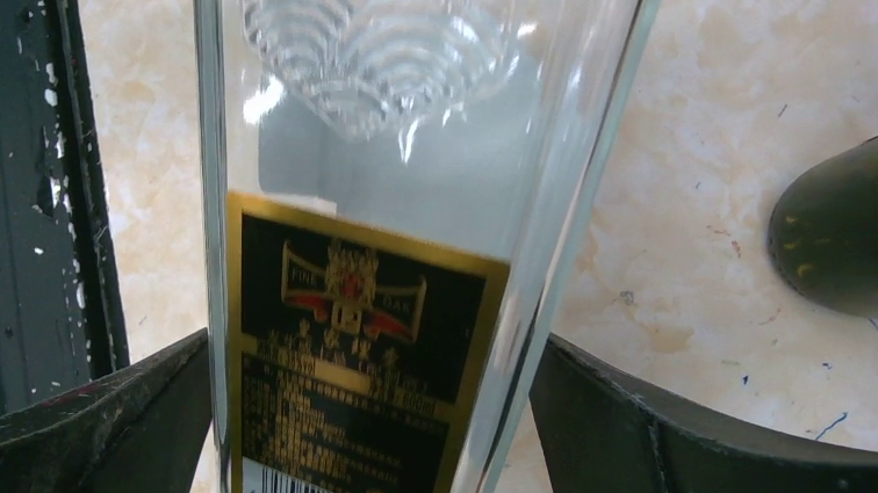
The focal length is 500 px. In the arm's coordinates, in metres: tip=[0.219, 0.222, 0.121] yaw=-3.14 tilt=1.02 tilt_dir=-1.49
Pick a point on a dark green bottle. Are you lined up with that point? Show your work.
Dark green bottle: at (825, 215)
Where the gripper would land if lowered vertically: (401, 340)
Error right in the image ≈ 0.171 m
Error up in the image ≈ 0.049 m
Image right, in the arm's axes = (cos(yaw), sin(yaw)) = (cos(-3.14), sin(-3.14)) = (-1.000, -0.002)
Image up, in the arm's axes = (-sin(yaw), cos(yaw)) = (0.002, -1.000)
Move = error right × image right + error up × image up = 0.171 × (-1.000, -0.002) + 0.049 × (0.002, -1.000) = (-0.171, -0.049) m
Target = tip + move = (0.219, 0.222) + (-0.171, -0.049) = (0.048, 0.173) m
Distance to move = √((-0.171)² + (-0.049)²) = 0.178 m
Lined up (within 0.02 m)? 0.178 ≥ 0.02, so no
